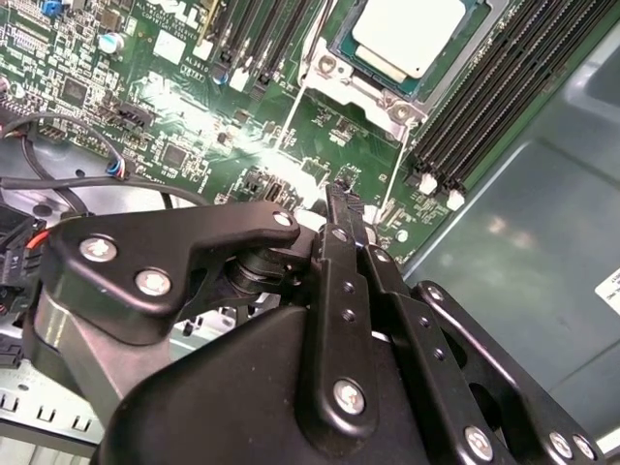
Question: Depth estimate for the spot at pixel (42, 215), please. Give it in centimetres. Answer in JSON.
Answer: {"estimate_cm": 24.4}

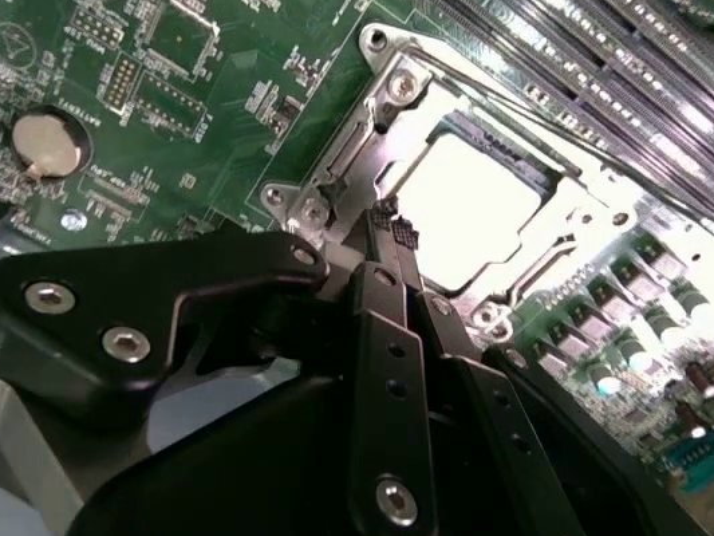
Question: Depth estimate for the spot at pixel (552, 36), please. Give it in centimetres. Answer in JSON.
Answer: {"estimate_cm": 14.0}

